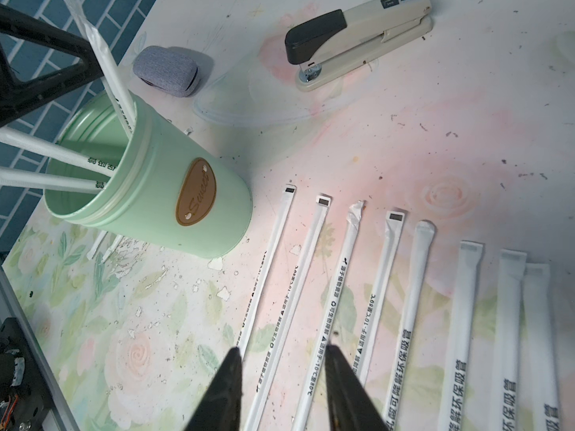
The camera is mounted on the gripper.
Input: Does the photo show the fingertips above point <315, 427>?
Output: Yes.
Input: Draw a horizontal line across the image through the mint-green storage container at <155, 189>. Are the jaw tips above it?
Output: No.
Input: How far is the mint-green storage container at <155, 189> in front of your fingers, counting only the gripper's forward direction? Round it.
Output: 12 cm more.
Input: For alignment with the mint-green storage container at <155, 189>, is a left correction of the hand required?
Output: yes
